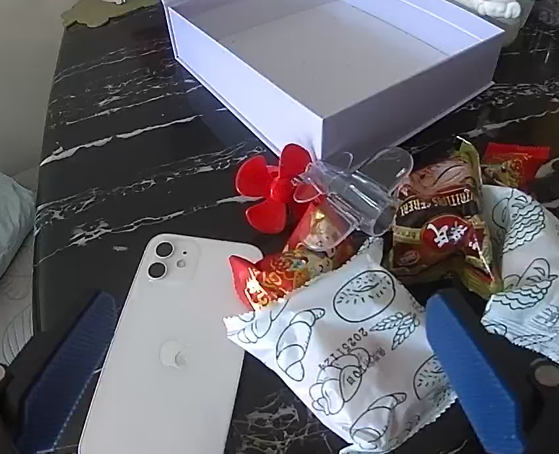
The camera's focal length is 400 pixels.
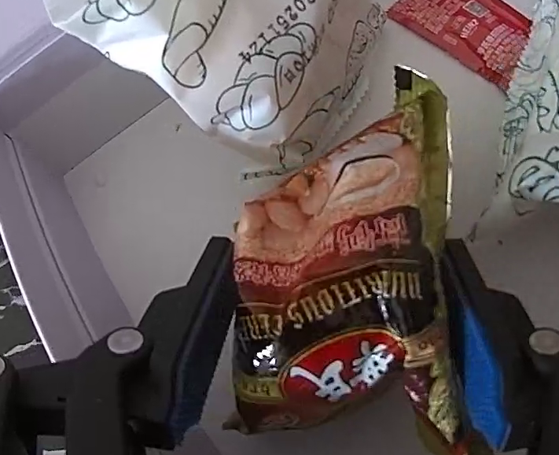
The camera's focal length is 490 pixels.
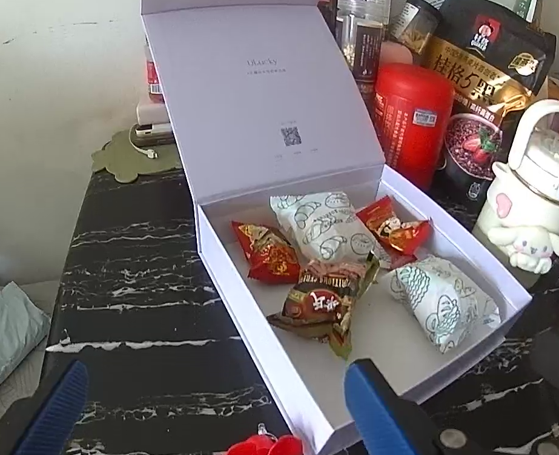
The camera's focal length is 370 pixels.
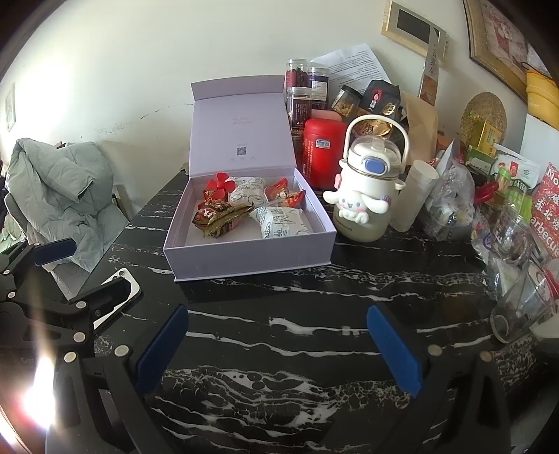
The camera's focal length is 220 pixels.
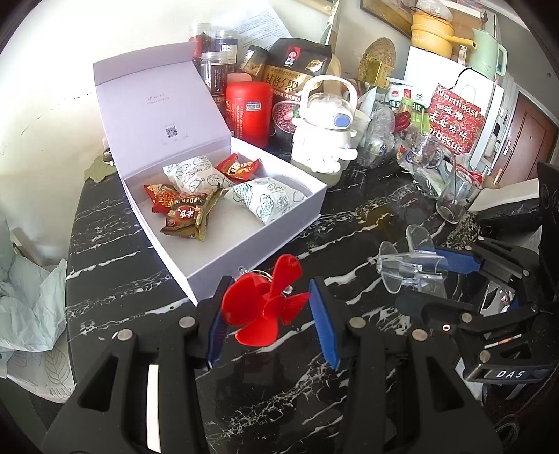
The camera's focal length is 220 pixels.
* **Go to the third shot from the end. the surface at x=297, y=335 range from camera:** 28.9 centimetres.
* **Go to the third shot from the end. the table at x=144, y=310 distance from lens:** 29.7 centimetres.
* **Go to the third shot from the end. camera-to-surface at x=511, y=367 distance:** 27.9 centimetres.
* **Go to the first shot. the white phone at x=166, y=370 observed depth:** 18.9 centimetres.
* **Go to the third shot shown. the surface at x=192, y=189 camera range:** 32.2 centimetres.
